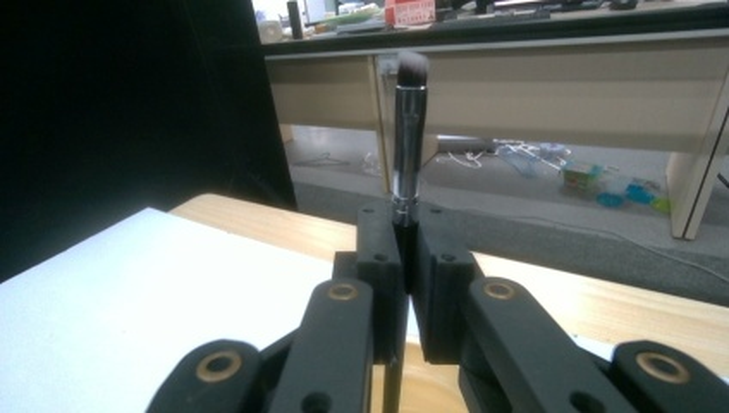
Input: Does the spot at pixel 147,54 fall at a range of less than 200 centimeters from the camera? True or false?
Output: True
Input: Does the spot at pixel 710,78 fall at a range of less than 150 centimeters from the camera? True or false?
Output: True
Input: Does the spot at pixel 229,114 fall at a range of less than 80 centimeters from the camera? True or false?
Output: False
Input: Does the spot at pixel 566,324 fall at a range of less than 20 centimeters from the camera? True or false?
Output: False
Input: Does the spot at pixel 165,74 fall at a range of less than 80 centimeters from the camera? True or false?
Output: False
